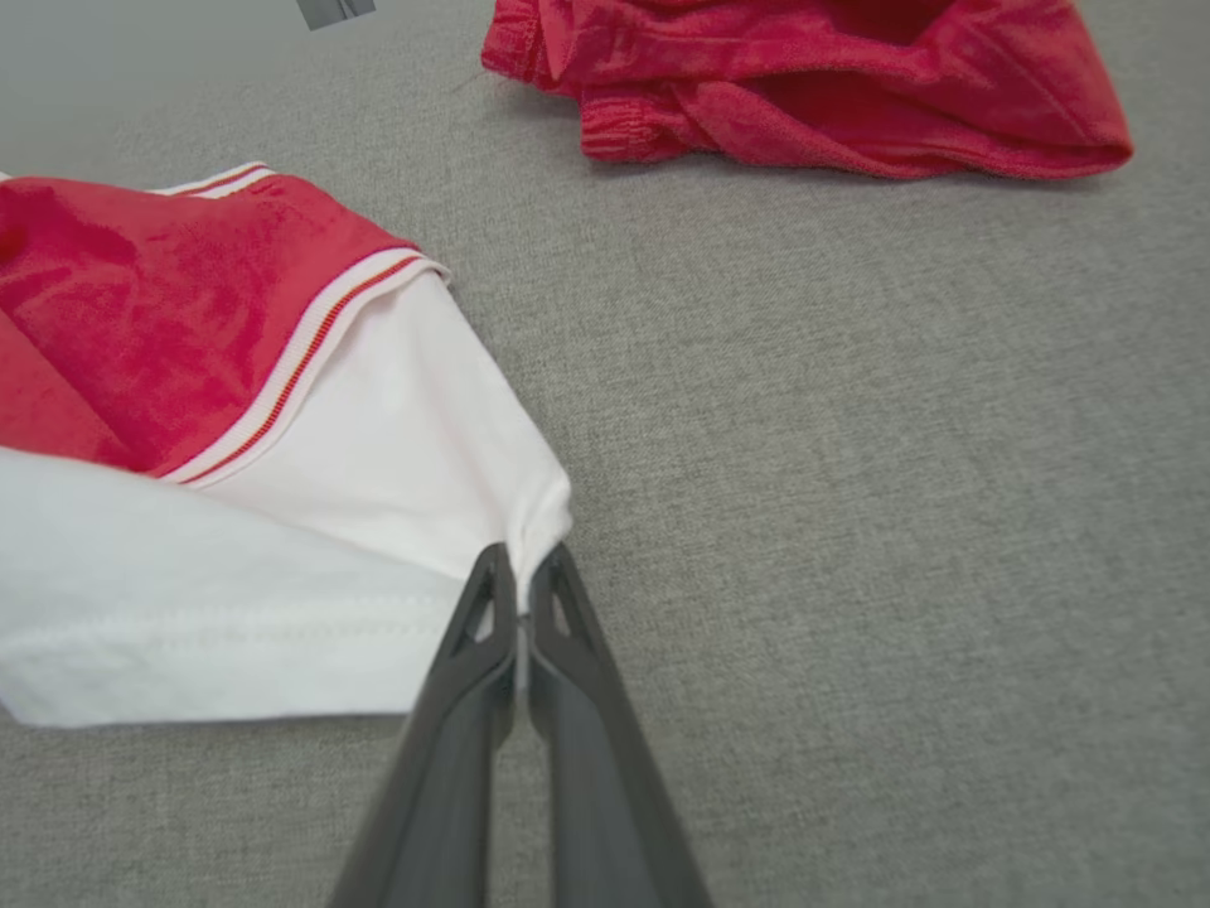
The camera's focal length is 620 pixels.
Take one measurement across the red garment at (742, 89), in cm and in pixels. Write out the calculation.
Actual size ≈ 14.9 cm
Edge pixels: (541, 89), (1112, 89)
Size in pixels = 1112 − 541 = 571 px
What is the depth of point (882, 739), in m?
0.109
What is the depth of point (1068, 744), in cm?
10.2
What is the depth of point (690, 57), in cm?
15.5
